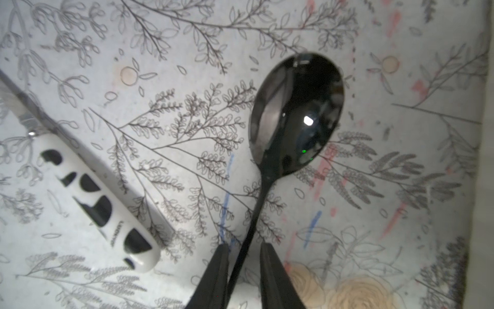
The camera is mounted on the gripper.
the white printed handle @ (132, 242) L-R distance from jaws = Left 2 inches
